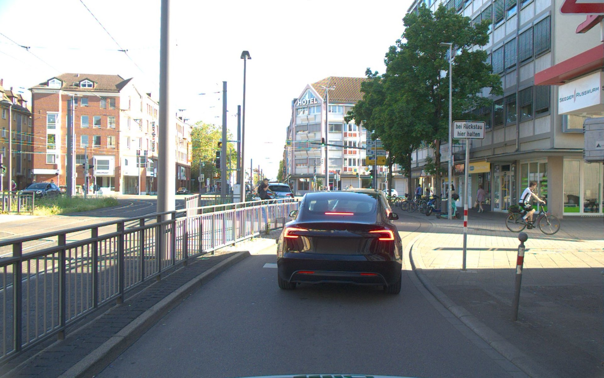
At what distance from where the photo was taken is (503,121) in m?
31.3

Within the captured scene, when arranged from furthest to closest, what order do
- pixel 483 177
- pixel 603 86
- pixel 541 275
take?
1. pixel 483 177
2. pixel 541 275
3. pixel 603 86

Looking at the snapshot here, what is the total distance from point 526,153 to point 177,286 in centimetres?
2202

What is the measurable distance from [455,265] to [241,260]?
4288 millimetres

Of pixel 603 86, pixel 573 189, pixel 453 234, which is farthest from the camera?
pixel 573 189

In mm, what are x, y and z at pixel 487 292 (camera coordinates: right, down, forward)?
(2608, 1471, 7351)

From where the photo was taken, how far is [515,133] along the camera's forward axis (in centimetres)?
2987

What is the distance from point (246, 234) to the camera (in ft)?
40.5

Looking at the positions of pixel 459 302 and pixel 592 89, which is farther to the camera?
pixel 592 89

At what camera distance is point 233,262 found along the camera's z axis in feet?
31.9

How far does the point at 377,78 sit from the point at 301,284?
38420 millimetres

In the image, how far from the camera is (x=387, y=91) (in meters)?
31.8

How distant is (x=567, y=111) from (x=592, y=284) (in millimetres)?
2968

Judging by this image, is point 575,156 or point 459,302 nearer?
point 459,302

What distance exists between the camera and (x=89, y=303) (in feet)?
17.0

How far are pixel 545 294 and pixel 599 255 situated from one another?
536 cm

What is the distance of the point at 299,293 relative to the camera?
7048 millimetres

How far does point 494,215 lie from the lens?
2833 cm

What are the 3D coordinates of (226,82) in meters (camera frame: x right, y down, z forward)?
(-4.13, -5.04, 25.99)

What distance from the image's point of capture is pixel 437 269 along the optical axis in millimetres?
9515

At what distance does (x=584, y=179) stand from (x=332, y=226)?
76.5 feet

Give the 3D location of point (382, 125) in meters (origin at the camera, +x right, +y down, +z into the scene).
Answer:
(5.17, -3.89, 34.62)
